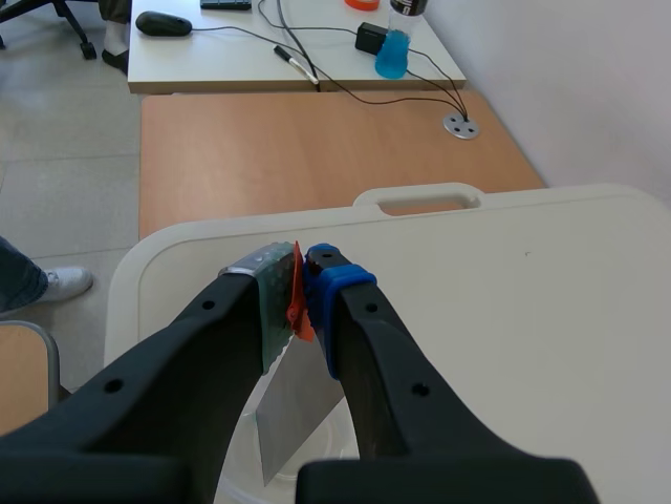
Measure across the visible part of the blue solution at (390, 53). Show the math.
True size ≈ 5.9 cm
Endpoints: (378, 53), (406, 55)
Size in pixels = √((406 − 378)² + (55 − 53)²) = 28 px
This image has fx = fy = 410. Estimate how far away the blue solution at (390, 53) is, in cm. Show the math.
Distance = focal length × true size / size in pixels = 410 × 5.9 / 28 = 86.4 cm
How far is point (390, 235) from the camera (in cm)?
34.8
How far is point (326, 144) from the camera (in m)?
0.72
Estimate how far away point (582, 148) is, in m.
0.68
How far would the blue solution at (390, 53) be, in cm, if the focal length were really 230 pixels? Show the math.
Distance = focal length × true size / size in pixels = 230 × 5.9 / 28 = 48.5 cm
